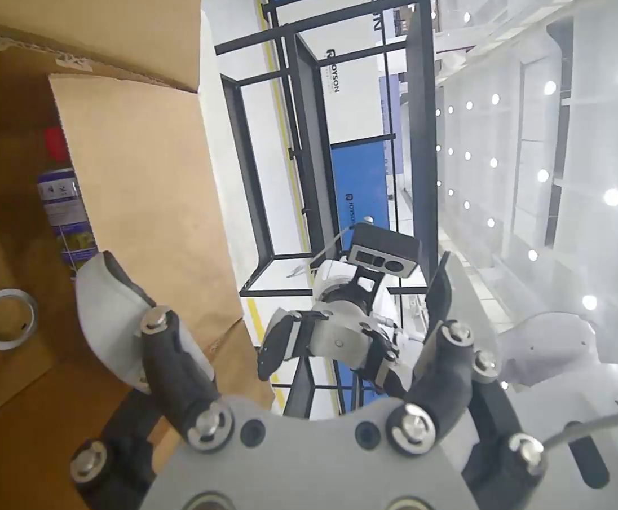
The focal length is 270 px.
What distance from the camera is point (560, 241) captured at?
3983 mm

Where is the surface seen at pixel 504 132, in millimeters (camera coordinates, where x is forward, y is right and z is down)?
(4492, 3453, -2152)

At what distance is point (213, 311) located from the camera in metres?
0.27

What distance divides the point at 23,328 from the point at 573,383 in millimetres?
578

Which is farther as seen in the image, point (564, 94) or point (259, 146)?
point (564, 94)

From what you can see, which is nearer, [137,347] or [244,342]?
[137,347]

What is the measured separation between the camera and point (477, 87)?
15.831 ft

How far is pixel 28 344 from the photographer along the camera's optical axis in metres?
0.22

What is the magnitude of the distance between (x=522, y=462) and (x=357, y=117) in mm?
3076

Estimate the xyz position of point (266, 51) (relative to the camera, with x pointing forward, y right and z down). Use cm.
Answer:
(253.7, -41.7, -202.0)

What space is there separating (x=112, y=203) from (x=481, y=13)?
5981 millimetres

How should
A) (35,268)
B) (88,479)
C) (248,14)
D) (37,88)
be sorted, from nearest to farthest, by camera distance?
(88,479), (37,88), (35,268), (248,14)

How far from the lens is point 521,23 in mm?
3373

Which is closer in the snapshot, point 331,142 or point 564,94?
point 331,142

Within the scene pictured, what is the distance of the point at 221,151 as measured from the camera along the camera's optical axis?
22.37 inches

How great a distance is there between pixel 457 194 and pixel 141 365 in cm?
676.2

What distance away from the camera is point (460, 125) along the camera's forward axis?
543.9cm

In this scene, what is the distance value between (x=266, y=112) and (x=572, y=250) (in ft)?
15.50

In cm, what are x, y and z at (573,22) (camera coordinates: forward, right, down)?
(308.4, 359.8, -313.3)

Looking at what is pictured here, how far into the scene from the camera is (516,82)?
4.08 meters

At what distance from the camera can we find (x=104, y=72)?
15.4cm

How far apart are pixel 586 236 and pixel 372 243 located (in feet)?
16.69

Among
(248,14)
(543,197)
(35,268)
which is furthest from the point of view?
(543,197)
